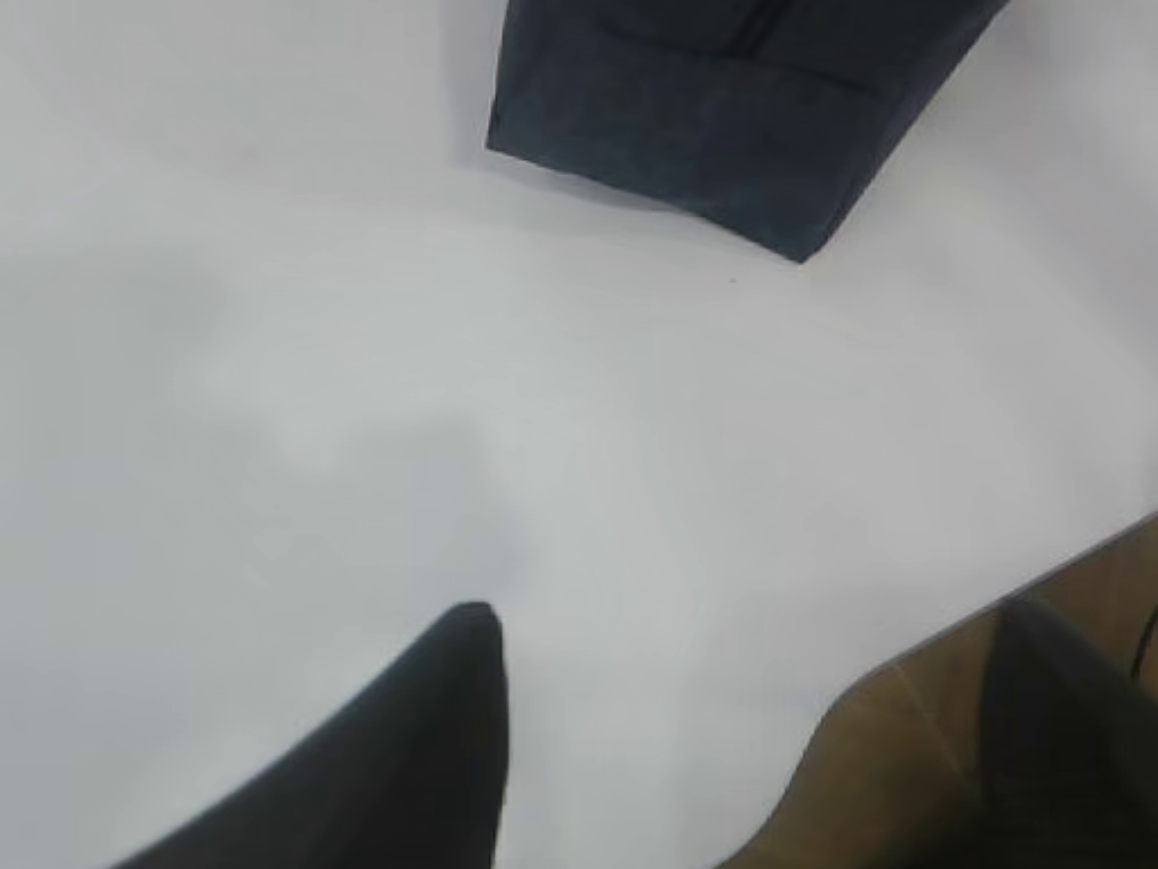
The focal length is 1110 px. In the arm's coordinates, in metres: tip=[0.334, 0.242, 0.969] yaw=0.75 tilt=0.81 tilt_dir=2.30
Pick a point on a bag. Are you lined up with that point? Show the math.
Bag: pixel (727, 48)
Going straight down, the gripper lands at: (708, 825)
Gap right in the image ≈ 0.000 m
Gap up in the image ≈ 0.192 m
Image right, in the arm's axes = (cos(yaw), sin(yaw)) = (cos(0.75), sin(0.75)) = (0.732, 0.682)
Image up, in the arm's axes = (-sin(yaw), cos(yaw)) = (-0.682, 0.732)
Move = gap right · image right + gap up · image up = 0.000 · (0.732, 0.682) + 0.192 · (-0.682, 0.732) = (-0.131, 0.141) m
Target = tip + move = (0.334, 0.242) + (-0.131, 0.141) = (0.203, 0.383) m
Distance to move = √((-0.131)² + 0.141²) = 0.192 m
Lined up (within 0.02 m)? 0.192 ≥ 0.02, so no
